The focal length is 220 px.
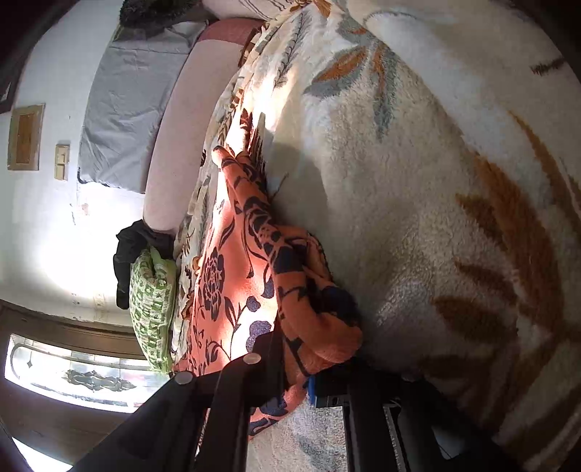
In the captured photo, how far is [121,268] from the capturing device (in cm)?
69.4

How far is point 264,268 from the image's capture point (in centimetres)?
13.2

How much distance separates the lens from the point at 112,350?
956mm

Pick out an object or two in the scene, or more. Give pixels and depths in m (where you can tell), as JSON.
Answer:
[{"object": "window", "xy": [82, 373]}, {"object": "blanket", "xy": [436, 218], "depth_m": 0.063}]

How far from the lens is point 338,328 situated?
0.254 ft

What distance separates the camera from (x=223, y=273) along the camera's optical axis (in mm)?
187

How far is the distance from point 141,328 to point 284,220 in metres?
0.800

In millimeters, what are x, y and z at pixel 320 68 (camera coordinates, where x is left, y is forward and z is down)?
(-21, 135, -154)

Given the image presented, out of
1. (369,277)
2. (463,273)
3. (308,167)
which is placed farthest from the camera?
(308,167)

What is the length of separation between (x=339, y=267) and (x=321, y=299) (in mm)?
19

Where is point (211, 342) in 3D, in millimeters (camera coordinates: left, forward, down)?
(80, 193, 83)

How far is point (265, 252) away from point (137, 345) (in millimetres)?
1505

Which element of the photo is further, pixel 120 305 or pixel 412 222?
pixel 120 305

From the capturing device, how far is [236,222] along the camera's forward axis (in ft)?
0.557

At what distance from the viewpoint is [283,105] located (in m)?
0.184

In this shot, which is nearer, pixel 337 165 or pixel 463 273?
pixel 463 273

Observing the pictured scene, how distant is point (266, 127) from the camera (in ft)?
0.702

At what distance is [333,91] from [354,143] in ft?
0.183
